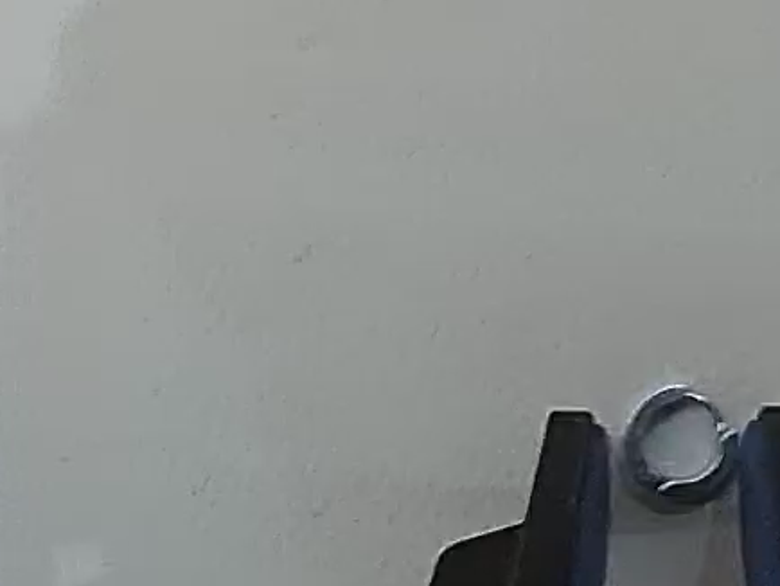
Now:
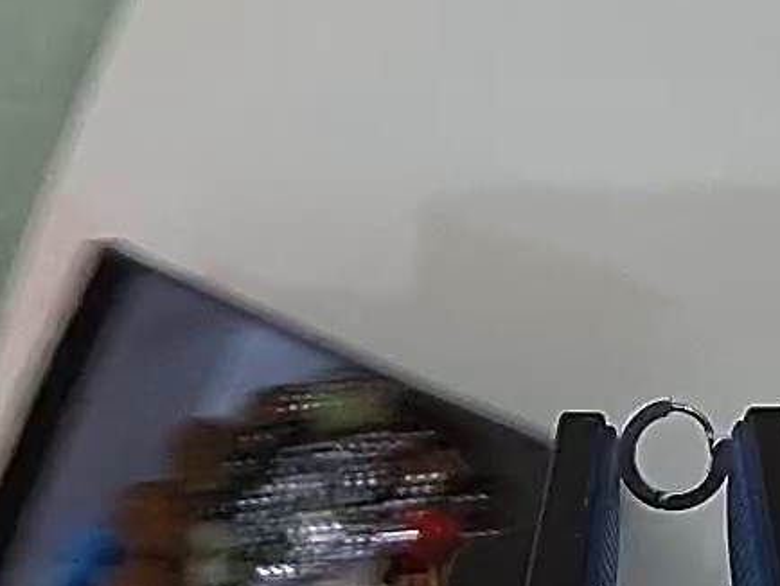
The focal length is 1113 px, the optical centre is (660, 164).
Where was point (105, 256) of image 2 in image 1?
out of view
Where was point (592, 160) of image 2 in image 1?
out of view
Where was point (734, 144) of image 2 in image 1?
out of view
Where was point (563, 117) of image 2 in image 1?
out of view
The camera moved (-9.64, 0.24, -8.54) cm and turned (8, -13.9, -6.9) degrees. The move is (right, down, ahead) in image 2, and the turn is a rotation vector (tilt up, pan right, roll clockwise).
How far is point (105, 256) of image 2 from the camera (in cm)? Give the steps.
In image 1: out of view, so can't triangulate
Depth: about 20.9 cm
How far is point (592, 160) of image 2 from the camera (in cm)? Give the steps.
In image 1: out of view, so can't triangulate
Depth: about 25.7 cm
